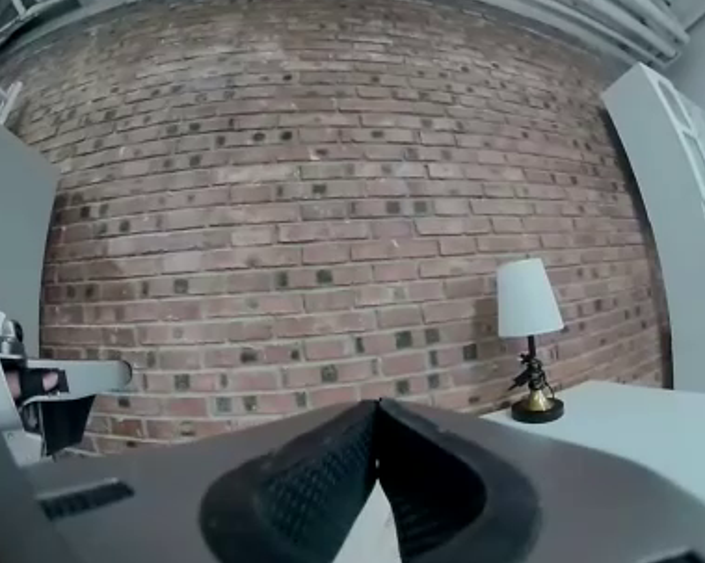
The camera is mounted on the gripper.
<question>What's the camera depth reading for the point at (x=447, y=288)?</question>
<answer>27.8 inches</answer>
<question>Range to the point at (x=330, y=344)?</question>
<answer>26.1 inches</answer>
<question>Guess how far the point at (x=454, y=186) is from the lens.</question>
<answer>29.7 inches</answer>
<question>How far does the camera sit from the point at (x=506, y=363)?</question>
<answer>27.1 inches</answer>
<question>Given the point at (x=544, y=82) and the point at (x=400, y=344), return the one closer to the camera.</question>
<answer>the point at (x=400, y=344)</answer>
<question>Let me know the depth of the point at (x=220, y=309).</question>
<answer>25.7 inches</answer>
